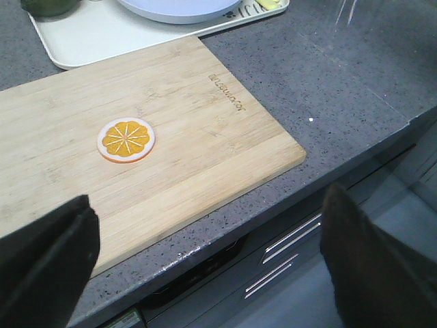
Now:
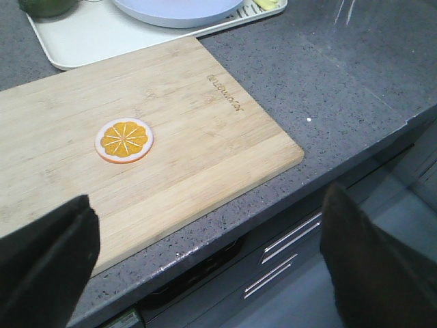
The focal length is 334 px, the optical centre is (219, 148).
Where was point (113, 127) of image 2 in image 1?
[115, 126]
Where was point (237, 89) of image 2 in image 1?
[239, 89]
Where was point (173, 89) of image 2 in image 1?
[174, 88]
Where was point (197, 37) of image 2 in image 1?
[199, 37]
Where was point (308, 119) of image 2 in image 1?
[310, 119]
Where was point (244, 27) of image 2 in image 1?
[245, 27]
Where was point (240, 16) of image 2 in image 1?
[242, 16]
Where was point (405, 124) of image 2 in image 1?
[408, 124]
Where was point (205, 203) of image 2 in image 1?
[207, 203]
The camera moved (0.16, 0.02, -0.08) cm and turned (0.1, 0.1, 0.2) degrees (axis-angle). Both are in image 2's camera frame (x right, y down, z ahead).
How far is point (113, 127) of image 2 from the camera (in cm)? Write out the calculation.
Same point in image 1: (115, 126)
Lens distortion: small
With the camera's turn undone = (115, 126) rotated by (-0.1, -0.1, -0.2) degrees = (114, 127)
Shift in x = 114 - 113 = 1 px, too small to triangulate
Depth: about 35.1 cm
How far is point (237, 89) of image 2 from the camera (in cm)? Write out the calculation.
Same point in image 1: (239, 89)
Lens distortion: small
With the camera's turn undone = (239, 89) rotated by (-0.1, -0.1, -0.2) degrees = (238, 90)
Shift in x = 238 - 237 = 1 px, too small to triangulate
Depth: about 40.2 cm
